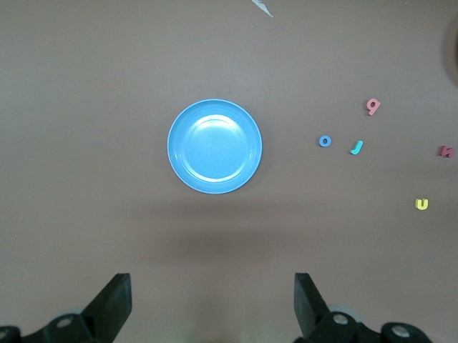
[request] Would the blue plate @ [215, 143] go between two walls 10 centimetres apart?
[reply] No
